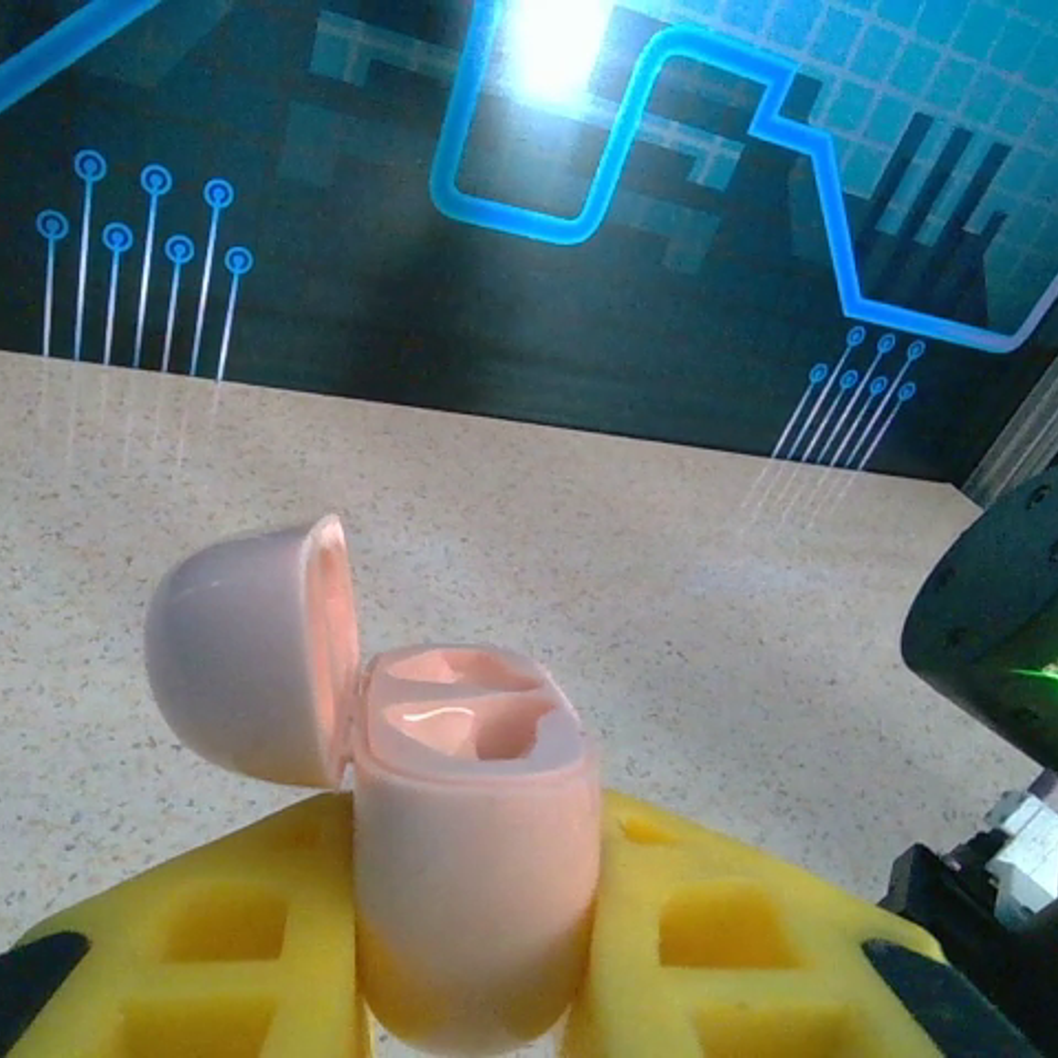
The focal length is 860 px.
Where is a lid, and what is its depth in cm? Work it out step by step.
Pixel: (250, 627)
Opposite edges: (252, 538), (252, 774)
Apparent size = 774 - 538 = 236 px
True size ≈ 1.9 cm
Depth = focal length * true size / apparent size = 860 * 1.9 / 236 = 6.9 cm
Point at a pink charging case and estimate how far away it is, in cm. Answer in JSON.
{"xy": [446, 904], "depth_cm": 6.1}
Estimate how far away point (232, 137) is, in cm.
51.4
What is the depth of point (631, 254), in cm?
63.5
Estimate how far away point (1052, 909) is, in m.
0.207
